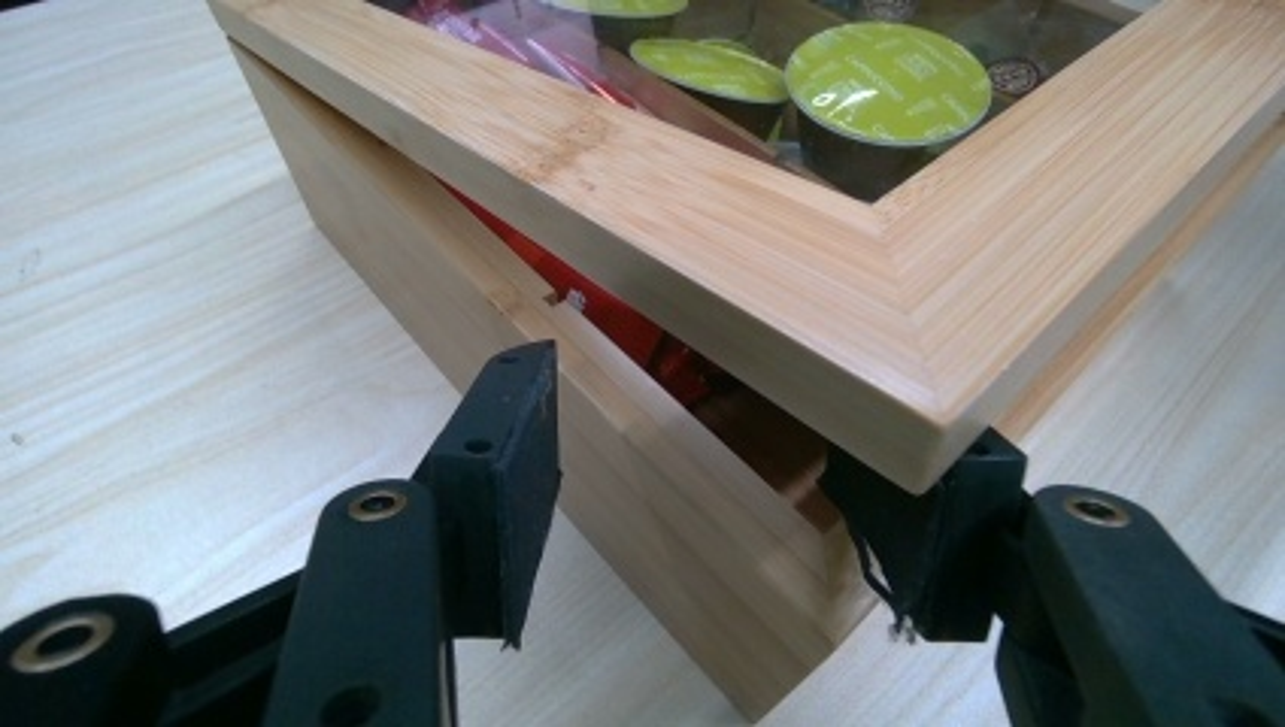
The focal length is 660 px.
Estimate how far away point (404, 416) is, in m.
0.20
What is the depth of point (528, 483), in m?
0.08
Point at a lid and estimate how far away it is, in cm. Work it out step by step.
Pixel: (889, 83)
Edges: (789, 83), (989, 83)
Size in pixels = 989 - 789 = 200 px
Physical size: about 5.2 cm
Depth = focal length * physical size / size in pixels = 660 * 5.2 / 200 = 17.2 cm
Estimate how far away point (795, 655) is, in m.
0.09
